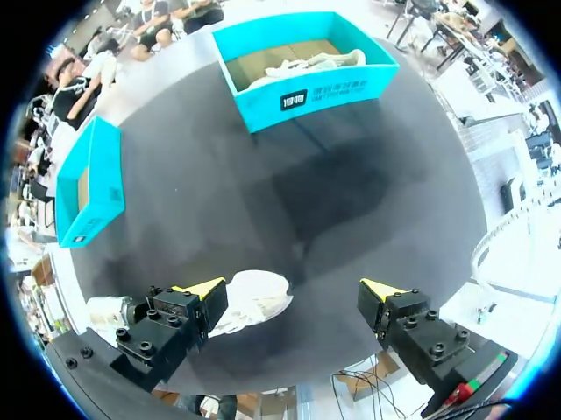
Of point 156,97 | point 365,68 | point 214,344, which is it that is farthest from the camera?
point 156,97

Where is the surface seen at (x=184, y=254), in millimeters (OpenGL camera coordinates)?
(-247, -89, -362)

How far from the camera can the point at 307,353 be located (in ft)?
1.17

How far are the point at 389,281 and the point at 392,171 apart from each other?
10.26 inches

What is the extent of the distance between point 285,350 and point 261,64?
29.76 inches

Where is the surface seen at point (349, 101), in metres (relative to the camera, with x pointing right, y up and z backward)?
(0.141, 0.284, -0.384)

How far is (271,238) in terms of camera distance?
0.37 m

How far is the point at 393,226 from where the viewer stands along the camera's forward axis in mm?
381

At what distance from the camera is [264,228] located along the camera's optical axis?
0.37 m

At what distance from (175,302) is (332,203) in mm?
349

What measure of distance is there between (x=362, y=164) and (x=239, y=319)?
404 millimetres

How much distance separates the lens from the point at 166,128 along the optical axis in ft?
1.23

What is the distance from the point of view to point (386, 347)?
0.204 feet

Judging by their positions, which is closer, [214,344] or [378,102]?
[214,344]

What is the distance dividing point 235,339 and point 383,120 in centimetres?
66.3

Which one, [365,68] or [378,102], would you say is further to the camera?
[378,102]

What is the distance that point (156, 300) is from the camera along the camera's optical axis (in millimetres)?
61

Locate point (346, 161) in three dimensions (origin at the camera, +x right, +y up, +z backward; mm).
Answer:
(118, 119, -384)

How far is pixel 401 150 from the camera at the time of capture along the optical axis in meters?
0.39

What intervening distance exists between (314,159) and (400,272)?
33.4 cm

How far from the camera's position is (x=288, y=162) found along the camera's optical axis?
0.38 m

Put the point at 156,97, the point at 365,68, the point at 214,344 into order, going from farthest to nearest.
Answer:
the point at 156,97 > the point at 214,344 > the point at 365,68

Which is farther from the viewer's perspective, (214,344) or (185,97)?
(185,97)
